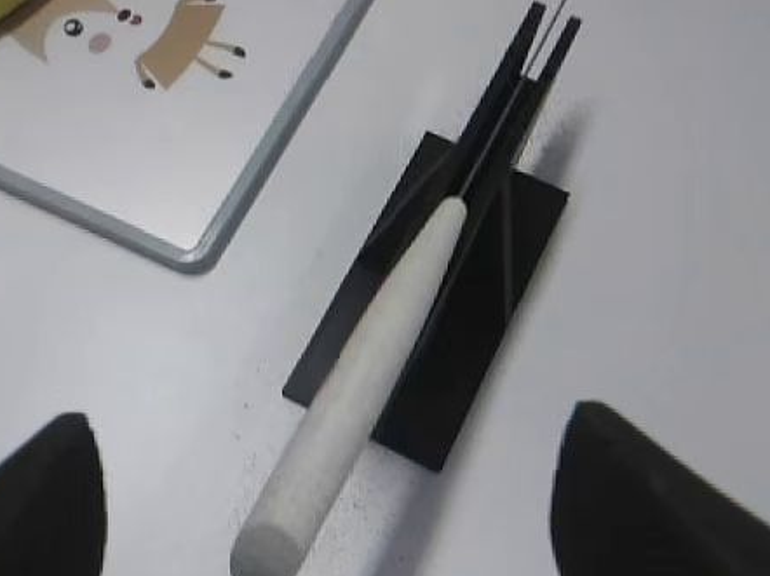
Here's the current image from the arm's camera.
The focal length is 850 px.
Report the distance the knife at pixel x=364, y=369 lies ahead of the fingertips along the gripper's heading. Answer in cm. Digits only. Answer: 10.8
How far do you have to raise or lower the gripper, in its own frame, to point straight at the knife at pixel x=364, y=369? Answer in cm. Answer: 4.3 down
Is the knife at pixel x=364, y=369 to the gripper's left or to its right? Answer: right
